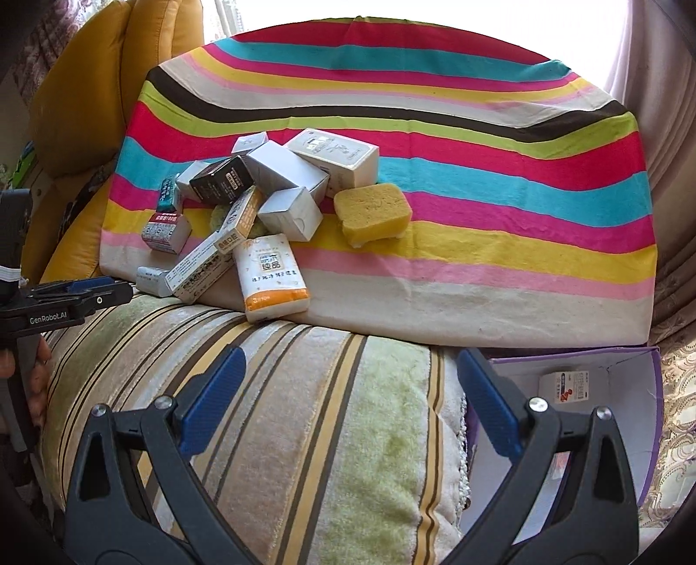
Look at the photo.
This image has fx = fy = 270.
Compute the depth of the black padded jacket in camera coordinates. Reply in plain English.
I can't find the black padded jacket in this picture.
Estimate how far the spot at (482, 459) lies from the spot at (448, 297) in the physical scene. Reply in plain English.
The spot at (482, 459) lies at a distance from the spot at (448, 297) of about 206 mm.
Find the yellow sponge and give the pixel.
(373, 209)
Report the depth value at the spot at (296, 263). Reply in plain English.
By my estimate, the spot at (296, 263) is 226 mm from the camera.
